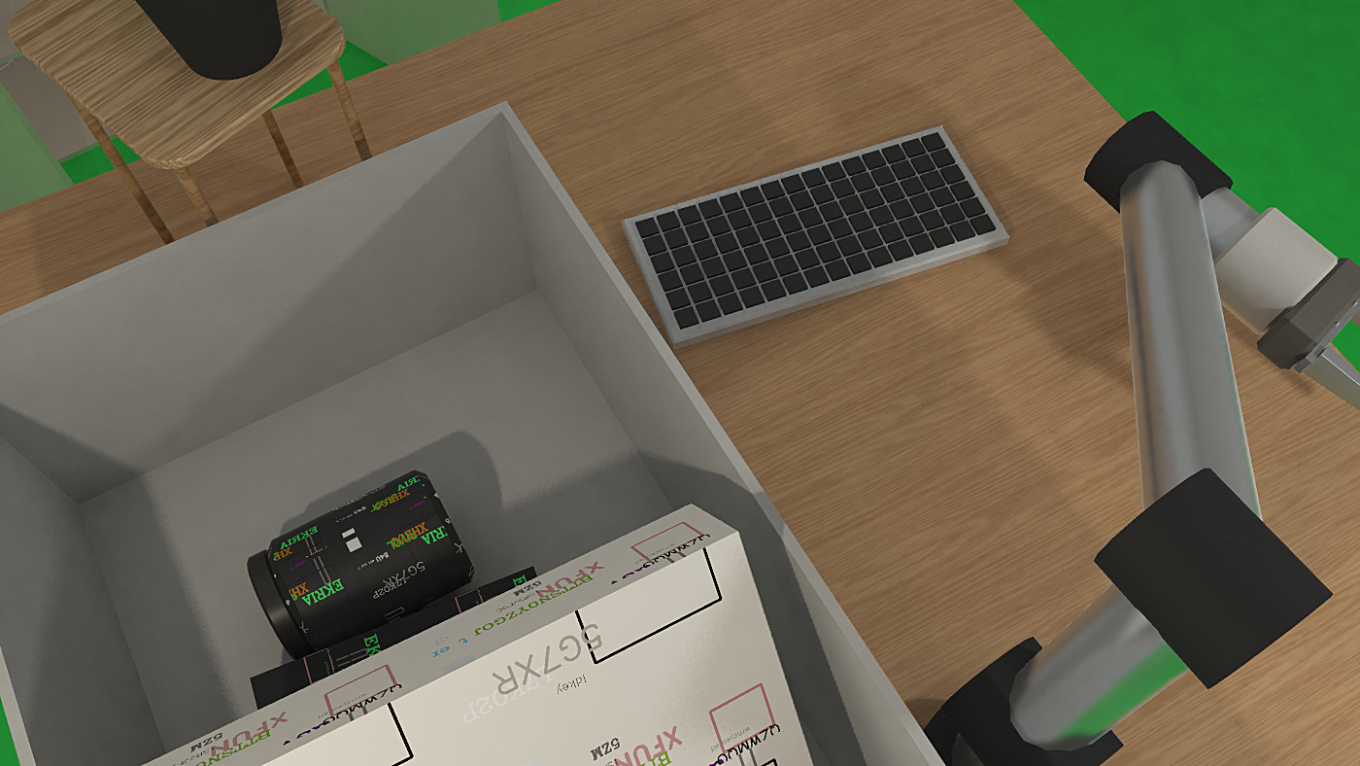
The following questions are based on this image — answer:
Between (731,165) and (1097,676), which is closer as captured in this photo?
(1097,676)

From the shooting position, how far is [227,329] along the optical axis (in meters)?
0.828

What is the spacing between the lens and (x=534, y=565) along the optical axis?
872mm

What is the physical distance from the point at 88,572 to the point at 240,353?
0.608ft

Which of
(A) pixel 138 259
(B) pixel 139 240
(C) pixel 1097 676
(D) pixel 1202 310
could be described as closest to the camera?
(C) pixel 1097 676

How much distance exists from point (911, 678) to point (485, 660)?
37.7 centimetres

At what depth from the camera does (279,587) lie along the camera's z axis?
0.778 m

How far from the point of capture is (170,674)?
83.5cm

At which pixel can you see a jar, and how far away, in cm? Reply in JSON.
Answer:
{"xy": [359, 566], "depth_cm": 78.3}

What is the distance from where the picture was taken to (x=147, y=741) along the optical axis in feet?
2.564

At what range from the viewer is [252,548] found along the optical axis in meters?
0.880

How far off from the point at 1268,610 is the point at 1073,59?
1.791 m

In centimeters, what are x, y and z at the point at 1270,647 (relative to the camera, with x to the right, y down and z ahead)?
(41.7, 18.7, 84.2)

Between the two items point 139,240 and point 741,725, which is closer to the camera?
point 741,725

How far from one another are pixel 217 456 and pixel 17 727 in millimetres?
335

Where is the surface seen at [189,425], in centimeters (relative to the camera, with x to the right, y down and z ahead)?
(-36.7, 3.2, 89.1)

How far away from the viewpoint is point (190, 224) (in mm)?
1027

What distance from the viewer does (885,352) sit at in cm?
96.0
